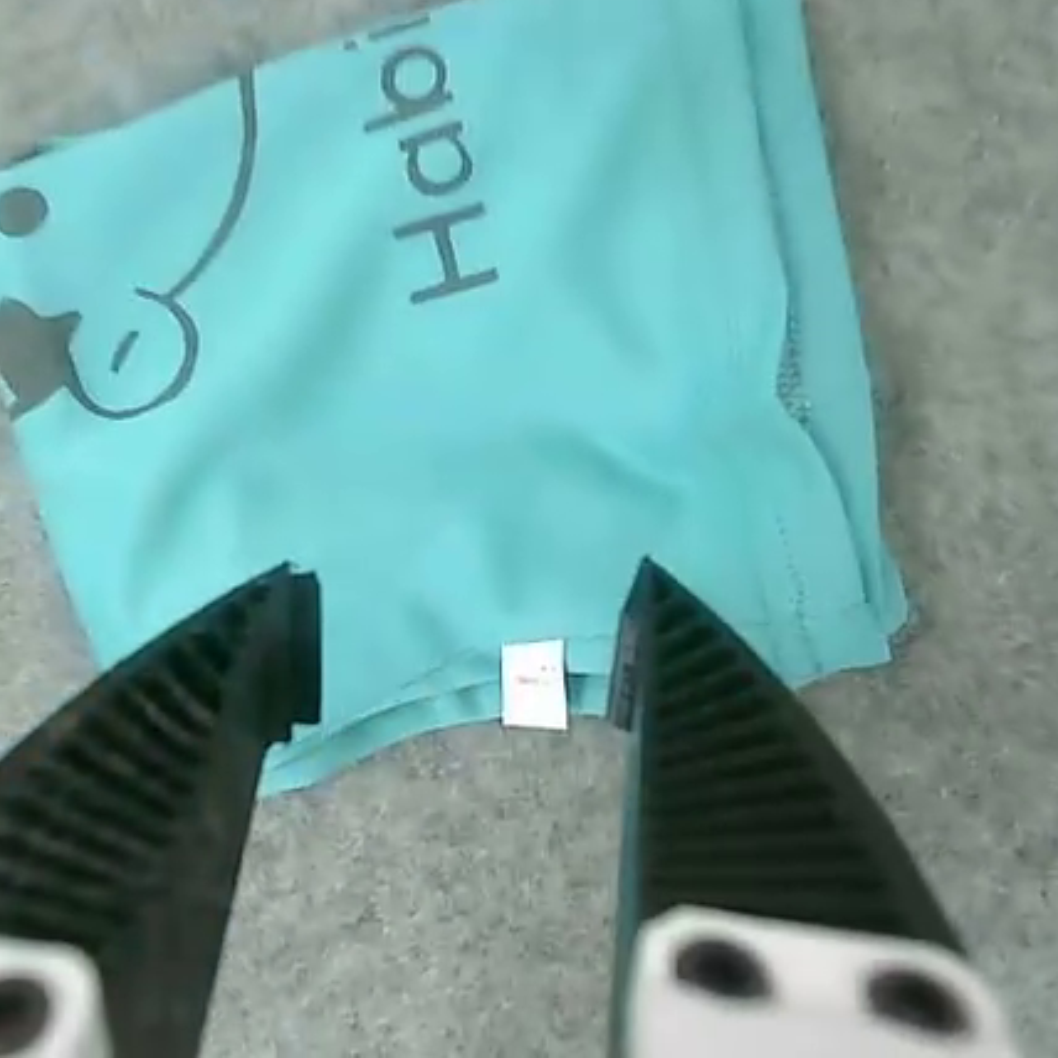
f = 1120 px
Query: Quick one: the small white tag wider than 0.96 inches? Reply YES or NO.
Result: NO
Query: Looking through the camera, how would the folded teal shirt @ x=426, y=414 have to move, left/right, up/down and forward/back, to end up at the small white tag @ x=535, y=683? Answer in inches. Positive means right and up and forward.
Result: (0.9, -2.1, 0.0)
